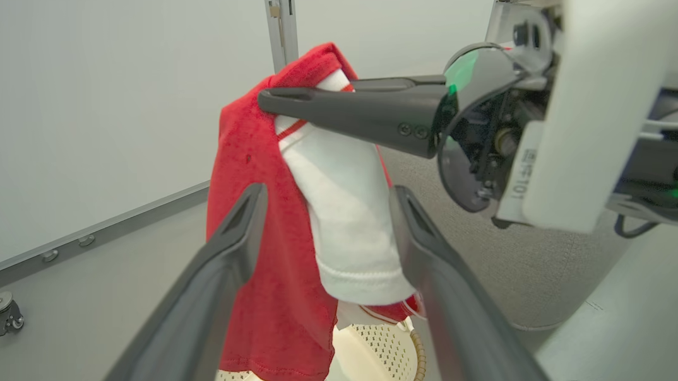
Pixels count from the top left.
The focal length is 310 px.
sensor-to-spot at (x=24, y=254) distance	0.642 meters
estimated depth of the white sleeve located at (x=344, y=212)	0.142 meters
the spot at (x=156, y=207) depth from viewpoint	0.875 meters
